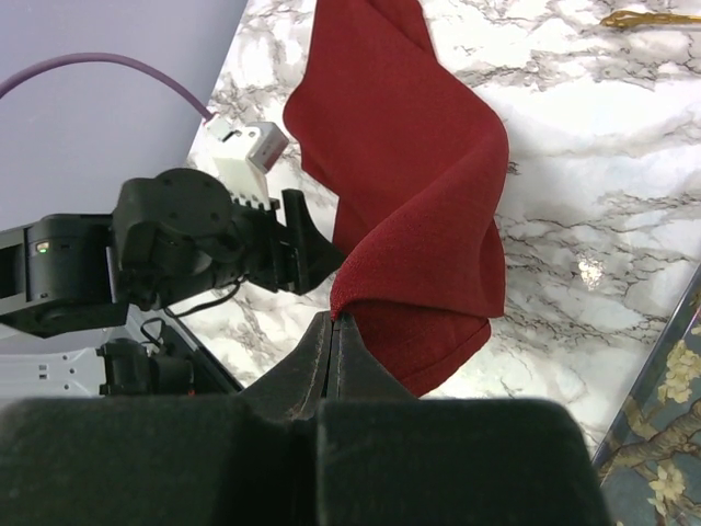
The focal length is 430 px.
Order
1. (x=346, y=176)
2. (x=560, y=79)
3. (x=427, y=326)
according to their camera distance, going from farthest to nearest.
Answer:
(x=346, y=176) > (x=560, y=79) > (x=427, y=326)

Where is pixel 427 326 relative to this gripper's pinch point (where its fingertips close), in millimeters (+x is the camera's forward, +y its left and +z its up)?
(25, -36, -5)

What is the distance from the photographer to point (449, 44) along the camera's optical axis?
46.8 cm

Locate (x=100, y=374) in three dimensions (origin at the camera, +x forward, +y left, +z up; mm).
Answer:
(507, 302, -130)

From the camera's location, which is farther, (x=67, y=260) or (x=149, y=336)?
(x=149, y=336)

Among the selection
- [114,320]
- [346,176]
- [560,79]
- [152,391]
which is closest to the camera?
[114,320]

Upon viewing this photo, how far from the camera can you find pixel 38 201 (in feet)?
2.161

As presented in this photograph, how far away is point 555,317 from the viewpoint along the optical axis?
368mm

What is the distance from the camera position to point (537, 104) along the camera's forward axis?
403mm

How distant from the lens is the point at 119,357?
1.762 feet

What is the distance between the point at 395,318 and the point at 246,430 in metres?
0.125

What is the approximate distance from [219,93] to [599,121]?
0.577 meters

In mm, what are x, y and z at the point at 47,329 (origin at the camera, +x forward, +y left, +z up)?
(308, 222, -46)

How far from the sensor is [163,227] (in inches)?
10.92

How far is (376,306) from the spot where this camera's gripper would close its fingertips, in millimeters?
17

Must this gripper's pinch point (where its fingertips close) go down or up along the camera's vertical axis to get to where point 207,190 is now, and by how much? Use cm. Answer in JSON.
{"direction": "up", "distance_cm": 7.2}

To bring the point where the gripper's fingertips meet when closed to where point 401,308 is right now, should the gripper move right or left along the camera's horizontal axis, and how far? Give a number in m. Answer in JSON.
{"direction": "right", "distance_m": 0.024}

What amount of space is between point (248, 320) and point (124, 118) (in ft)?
1.305

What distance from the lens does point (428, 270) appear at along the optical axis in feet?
0.582

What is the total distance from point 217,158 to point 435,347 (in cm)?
28.5

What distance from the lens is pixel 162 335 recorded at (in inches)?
27.54

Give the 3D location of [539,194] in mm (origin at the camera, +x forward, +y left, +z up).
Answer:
(391, -170, 65)

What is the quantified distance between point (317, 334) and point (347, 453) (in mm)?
88

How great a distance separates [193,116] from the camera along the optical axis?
76.6 cm

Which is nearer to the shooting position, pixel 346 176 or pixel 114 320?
pixel 114 320

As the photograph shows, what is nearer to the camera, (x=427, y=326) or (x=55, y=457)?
(x=55, y=457)

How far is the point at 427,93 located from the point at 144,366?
1.591 feet
